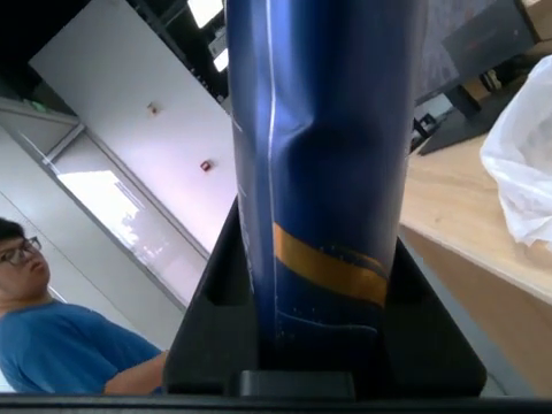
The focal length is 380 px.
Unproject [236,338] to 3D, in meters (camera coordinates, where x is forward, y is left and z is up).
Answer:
(0.071, 0.008, -0.025)

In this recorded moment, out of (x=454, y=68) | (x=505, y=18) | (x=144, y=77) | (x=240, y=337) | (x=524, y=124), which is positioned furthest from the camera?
(x=144, y=77)

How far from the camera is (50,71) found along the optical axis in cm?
323.6

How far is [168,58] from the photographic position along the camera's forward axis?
326.6 centimetres

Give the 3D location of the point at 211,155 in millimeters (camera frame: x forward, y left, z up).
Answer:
(3408, 597, 460)

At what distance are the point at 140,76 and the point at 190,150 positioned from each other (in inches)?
30.06

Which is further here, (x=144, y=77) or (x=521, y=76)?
(x=144, y=77)

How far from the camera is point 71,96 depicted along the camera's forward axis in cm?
328.9

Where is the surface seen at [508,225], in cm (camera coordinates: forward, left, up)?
(43.9, -27.2, -2.3)

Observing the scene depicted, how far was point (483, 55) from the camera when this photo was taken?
770mm

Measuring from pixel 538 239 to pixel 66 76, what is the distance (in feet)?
12.26

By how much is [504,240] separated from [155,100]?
3.31 metres

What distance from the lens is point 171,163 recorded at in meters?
3.42

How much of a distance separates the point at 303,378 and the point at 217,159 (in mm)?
3419

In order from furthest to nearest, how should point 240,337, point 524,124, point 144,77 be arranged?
point 144,77
point 524,124
point 240,337

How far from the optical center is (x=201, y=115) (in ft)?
11.00

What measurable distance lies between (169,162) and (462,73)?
292.9cm

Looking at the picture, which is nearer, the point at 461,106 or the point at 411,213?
the point at 411,213

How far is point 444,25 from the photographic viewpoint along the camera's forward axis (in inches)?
32.26

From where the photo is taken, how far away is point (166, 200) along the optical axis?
11.363 ft

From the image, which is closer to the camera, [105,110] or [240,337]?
[240,337]

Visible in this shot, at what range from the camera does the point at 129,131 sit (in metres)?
3.36

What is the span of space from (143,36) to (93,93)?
0.67 metres
